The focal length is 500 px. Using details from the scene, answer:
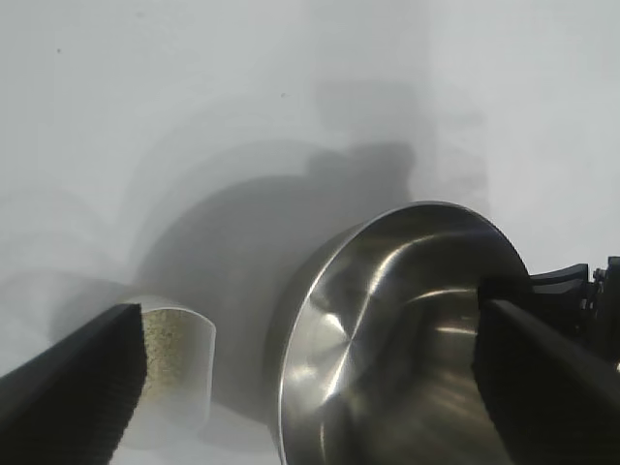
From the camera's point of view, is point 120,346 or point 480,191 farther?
point 480,191

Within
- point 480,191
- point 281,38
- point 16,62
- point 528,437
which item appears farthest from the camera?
point 480,191

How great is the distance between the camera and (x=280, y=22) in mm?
375

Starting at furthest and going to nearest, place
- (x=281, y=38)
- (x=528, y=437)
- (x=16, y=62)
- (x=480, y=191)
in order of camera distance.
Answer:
(x=480, y=191), (x=281, y=38), (x=16, y=62), (x=528, y=437)

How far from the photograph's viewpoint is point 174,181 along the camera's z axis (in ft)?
1.101

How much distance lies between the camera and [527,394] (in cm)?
9.4

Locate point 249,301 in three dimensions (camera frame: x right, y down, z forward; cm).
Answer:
(-4.8, 5.8, 35.8)

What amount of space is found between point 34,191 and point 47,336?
0.087 meters

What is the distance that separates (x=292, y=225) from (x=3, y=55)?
207 millimetres

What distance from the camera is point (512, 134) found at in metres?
0.477

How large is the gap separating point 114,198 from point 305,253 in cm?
13.9

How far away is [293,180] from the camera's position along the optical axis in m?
0.376

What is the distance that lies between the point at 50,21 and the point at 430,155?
0.296 metres

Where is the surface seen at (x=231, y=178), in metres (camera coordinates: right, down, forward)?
(-0.060, -0.029, 0.354)

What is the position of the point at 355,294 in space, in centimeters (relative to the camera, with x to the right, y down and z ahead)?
(3.0, 5.7, 38.1)

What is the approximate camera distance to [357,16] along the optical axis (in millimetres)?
407

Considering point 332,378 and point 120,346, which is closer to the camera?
point 120,346

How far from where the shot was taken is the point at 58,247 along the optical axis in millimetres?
304

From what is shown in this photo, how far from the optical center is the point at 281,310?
35.7 cm

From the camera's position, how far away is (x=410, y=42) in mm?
431

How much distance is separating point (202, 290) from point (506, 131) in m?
0.317

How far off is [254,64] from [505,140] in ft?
0.822
